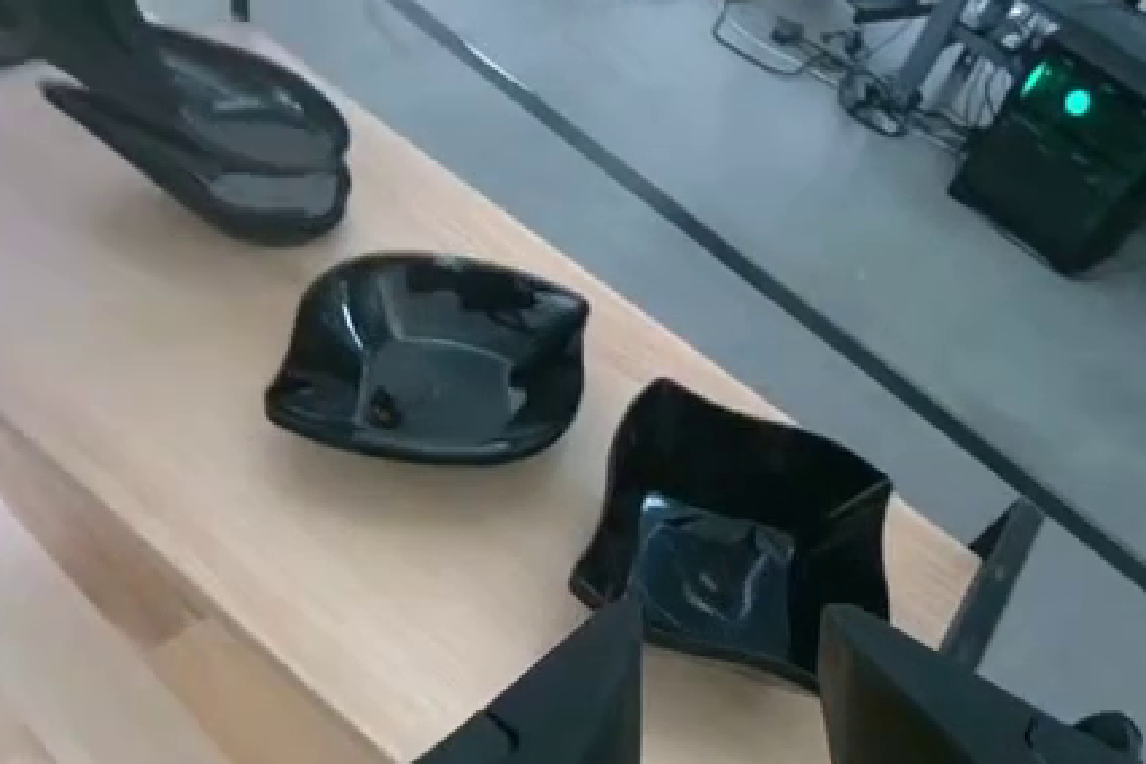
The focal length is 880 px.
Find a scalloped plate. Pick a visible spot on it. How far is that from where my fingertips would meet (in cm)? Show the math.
Where the fingertips would meet: at (734, 634), depth: about 10.9 cm
Scalloped plate: at (434, 356), depth: about 27.7 cm
Ahead = object depth - fingertip depth = 27.7 - 10.9 = 16.8 cm
Right of the fingertips: about -7.9 cm
Down from the fingertips: about -5.9 cm
Distance = sqrt(ahead^2 + right^2 + down^2) = sqrt(16.8^2 + (-7.9)^2 + (-5.9)^2) = 19.5 cm
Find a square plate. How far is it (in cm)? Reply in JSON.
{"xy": [733, 533], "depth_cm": 25.7}
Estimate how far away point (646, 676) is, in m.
0.259
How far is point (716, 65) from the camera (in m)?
2.662
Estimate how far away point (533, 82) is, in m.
2.332
